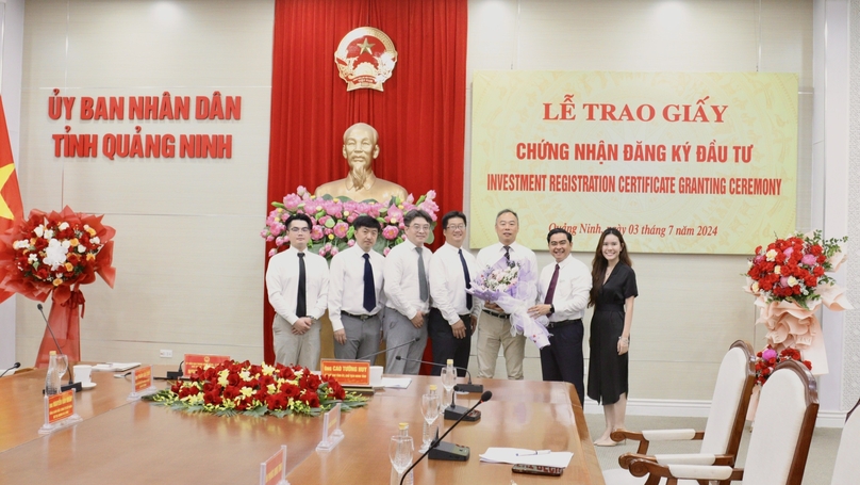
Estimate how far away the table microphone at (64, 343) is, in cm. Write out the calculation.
Edge pixels: (67, 300), (65, 389)
True size across the view ≈ 38.6 cm
Size in pixels = √((67 - 65)² + (389 - 300)²) = 89 px
Focal length ≈ 730 px
Distance from the camera = focal length · true size / size in pixels = 730 · 38.6 / 89 = 316.6 cm
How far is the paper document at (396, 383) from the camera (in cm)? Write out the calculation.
Edge pixels: (380, 383), (410, 383)
True size across the view ≈ 14.0 cm
Size in pixels = 410 - 380 = 30 px
Distance from the camera = focal length · true size / size in pixels = 730 · 14.0 / 30 = 340.7 cm
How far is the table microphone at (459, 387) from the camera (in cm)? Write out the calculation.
Edge pixels: (419, 362), (483, 391)
True size across the view ≈ 31.2 cm
Size in pixels = √((483 - 419)² + (391 - 362)²) = 70 px
Distance from the camera = focal length · true size / size in pixels = 730 · 31.2 / 70 = 325.4 cm
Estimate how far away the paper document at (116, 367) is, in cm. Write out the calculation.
Edge pixels: (93, 365), (140, 365)
True size across the view ≈ 24.1 cm
Size in pixels = 140 - 93 = 47 px
Distance from the camera = focal length · true size / size in pixels = 730 · 24.1 / 47 = 374.3 cm
